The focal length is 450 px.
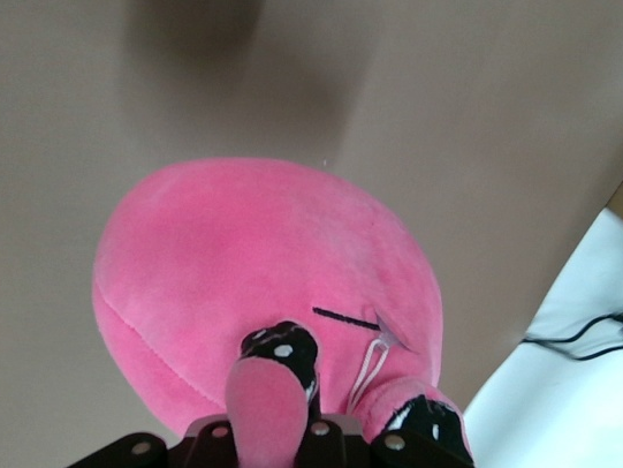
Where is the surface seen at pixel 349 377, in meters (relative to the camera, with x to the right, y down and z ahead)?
(0.013, 0.051, 0.157)

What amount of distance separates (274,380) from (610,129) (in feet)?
1.730

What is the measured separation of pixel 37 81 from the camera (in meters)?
0.382

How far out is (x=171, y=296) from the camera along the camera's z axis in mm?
174

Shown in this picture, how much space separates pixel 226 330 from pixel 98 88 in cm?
32.4

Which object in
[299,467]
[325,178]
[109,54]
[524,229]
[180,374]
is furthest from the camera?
[524,229]

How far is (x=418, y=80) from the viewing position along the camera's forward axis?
0.433m

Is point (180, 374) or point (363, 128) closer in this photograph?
point (180, 374)

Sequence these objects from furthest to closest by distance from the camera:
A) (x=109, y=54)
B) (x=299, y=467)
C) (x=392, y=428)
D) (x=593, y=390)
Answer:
(x=593, y=390), (x=109, y=54), (x=392, y=428), (x=299, y=467)

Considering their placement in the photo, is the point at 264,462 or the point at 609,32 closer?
the point at 264,462

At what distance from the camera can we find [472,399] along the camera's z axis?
2.226 ft

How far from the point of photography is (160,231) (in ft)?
0.619

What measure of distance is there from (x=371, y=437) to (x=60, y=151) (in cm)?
39.7

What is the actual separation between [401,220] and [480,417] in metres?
0.401

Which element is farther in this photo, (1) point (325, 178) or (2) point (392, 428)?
(1) point (325, 178)

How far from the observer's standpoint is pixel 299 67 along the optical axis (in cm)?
41.0

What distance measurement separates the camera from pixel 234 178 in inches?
8.32

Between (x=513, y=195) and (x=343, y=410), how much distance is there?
0.435 m

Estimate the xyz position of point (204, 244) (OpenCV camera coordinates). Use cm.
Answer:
(-4.4, 0.4, 18.4)

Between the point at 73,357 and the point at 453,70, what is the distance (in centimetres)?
53.2

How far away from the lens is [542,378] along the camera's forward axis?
68.3cm

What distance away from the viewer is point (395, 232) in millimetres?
223

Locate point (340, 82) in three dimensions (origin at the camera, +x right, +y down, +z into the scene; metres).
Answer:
(0.027, -0.144, 0.422)
